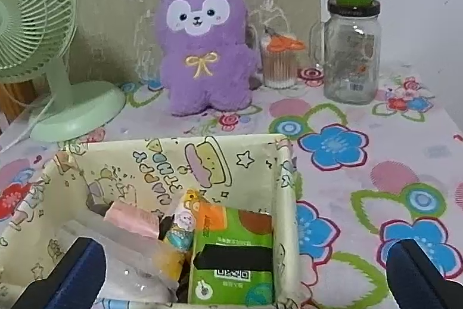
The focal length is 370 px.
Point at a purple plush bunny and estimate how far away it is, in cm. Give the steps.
Pixel: (210, 64)
Endpoints: (159, 44), (245, 34)
Apparent size = √((245 − 159)² + (44 − 34)²) = 87 px
True size ≈ 12.2 cm
Depth = focal length × true size ÷ apparent size = 370 × 12.2 ÷ 87 = 51.9 cm
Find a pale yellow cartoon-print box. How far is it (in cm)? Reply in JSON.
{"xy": [242, 172], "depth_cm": 28.8}
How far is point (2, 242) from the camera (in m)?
0.20
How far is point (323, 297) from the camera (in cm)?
25.9
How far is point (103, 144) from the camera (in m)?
0.29
